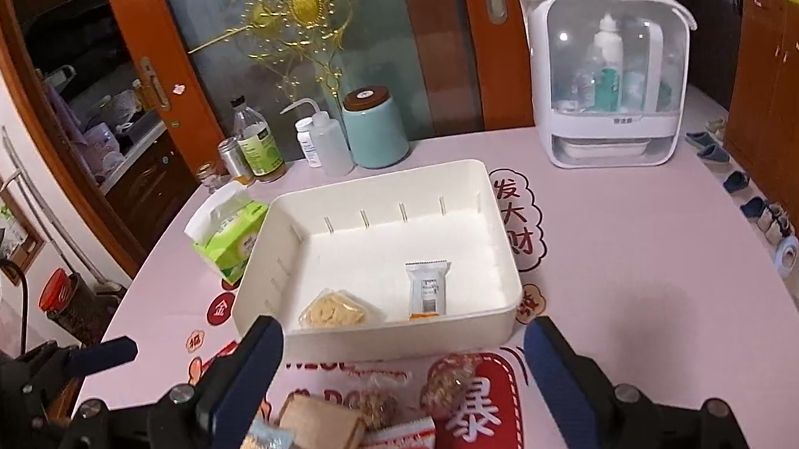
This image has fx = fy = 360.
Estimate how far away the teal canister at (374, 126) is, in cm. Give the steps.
True size ≈ 10.0 cm
Endpoints: (347, 135), (400, 118)
Size in the image = √((400 - 347)² + (135 - 118)²) = 56 px
Depth = focal length × true size / size in the image = 360 × 10.0 / 56 = 64.3 cm
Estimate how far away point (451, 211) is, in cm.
52.3
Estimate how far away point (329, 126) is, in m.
0.619
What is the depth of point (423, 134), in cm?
76.0
